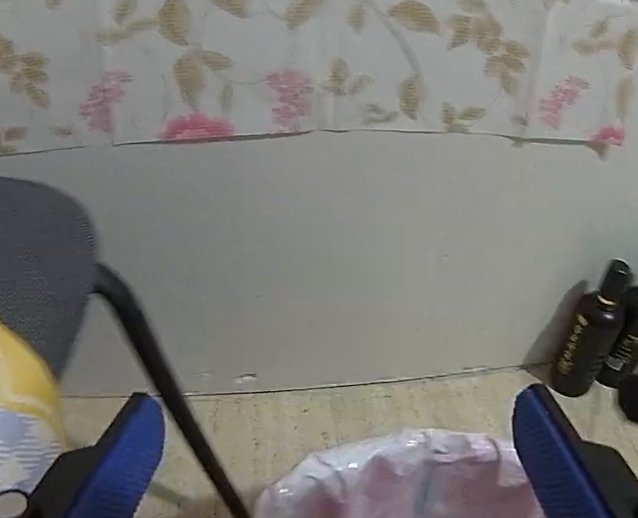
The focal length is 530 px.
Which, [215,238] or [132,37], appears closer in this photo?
[132,37]

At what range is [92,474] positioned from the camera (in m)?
0.083

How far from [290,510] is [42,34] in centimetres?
48.7

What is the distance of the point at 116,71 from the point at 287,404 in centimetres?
51.8

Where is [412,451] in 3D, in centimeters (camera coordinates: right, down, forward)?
(7.3, 15.2, 38.9)

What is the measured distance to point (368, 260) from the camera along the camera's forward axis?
0.648 metres

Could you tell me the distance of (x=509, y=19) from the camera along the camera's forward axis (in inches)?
18.99

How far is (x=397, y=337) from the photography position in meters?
0.736

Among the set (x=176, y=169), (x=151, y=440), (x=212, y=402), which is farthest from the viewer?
(x=212, y=402)

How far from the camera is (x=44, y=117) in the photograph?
48.9 cm

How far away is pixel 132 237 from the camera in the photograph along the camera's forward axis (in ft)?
1.936

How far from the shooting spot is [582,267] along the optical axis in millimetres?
700

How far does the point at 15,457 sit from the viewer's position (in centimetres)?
19.2

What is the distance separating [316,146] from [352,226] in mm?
112

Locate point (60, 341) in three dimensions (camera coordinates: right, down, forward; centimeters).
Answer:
(-12.9, 4.0, 23.7)

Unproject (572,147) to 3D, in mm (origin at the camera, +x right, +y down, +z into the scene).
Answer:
(309, -137, 579)

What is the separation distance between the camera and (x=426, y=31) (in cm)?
48.5

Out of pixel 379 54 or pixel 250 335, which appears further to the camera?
pixel 250 335

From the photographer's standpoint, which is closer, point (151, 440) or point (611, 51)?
point (151, 440)

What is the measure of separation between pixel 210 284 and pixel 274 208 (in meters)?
0.134

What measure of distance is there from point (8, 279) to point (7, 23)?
0.338 metres

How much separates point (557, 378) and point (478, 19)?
0.571 metres

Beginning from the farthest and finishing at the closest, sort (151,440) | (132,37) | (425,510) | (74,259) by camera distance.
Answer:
(132,37) > (425,510) > (74,259) > (151,440)
